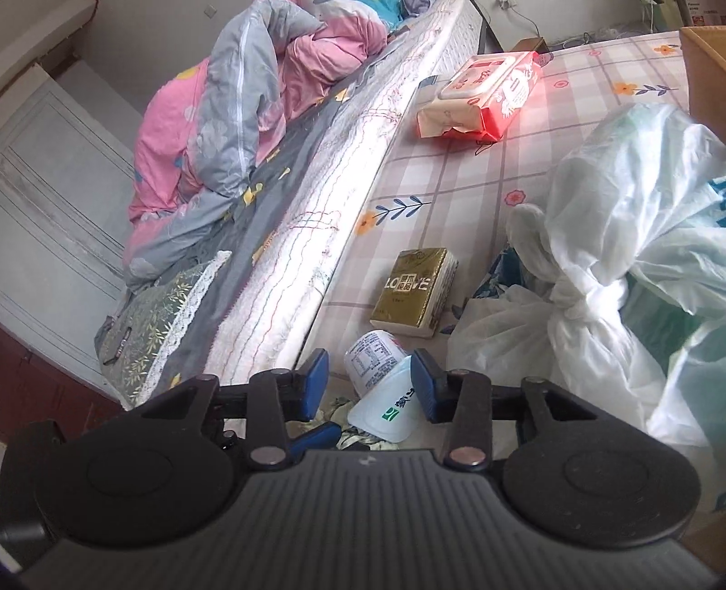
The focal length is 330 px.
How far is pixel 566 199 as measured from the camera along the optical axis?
14.5 centimetres

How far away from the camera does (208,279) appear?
533mm

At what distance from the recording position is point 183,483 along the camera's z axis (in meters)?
0.044

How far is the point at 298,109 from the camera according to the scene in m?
1.007

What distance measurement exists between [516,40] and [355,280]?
1.819 meters

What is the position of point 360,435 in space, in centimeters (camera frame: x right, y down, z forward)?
(-0.6, 11.5, 22.8)

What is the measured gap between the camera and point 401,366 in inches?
7.98

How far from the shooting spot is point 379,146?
475 millimetres

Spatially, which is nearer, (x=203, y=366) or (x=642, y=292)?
(x=642, y=292)

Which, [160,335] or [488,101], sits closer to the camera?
[488,101]

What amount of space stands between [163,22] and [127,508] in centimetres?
306.1

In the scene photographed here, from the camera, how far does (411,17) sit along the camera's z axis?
0.986 metres

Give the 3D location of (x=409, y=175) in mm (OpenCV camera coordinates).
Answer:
(52, -127, 415)

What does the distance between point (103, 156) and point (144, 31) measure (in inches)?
44.54

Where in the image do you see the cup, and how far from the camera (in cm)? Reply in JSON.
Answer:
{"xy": [375, 356], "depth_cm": 23.2}

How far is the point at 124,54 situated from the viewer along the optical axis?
2.018 meters

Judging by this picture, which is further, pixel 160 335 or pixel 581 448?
pixel 160 335

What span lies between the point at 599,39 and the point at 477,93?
4.943 feet
